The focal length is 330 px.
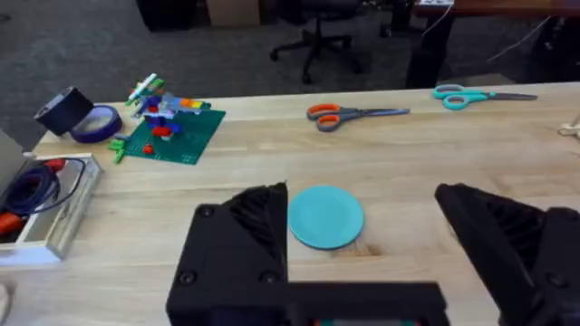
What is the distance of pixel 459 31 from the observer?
286.8 cm

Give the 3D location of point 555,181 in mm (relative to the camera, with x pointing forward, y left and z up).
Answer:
(536, -435, -25)

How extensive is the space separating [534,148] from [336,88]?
1.836m

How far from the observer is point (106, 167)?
600mm

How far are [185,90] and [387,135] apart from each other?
210.7 cm

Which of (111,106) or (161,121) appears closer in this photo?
(161,121)

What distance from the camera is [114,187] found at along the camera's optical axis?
56.6 cm

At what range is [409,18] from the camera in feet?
9.485

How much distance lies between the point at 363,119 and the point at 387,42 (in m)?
2.473

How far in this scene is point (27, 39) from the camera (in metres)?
3.213

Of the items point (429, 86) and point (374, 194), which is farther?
point (429, 86)

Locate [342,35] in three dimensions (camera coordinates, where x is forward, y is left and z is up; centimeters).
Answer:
(273.5, -45.3, 108.3)

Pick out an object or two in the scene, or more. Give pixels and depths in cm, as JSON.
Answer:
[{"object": "turquoise plate", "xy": [323, 218], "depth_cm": 49.9}]

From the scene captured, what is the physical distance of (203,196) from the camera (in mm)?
544

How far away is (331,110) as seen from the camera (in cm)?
68.0

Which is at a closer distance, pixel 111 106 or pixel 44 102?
pixel 111 106

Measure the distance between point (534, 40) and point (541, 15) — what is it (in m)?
1.685

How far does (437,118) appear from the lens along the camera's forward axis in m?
0.661
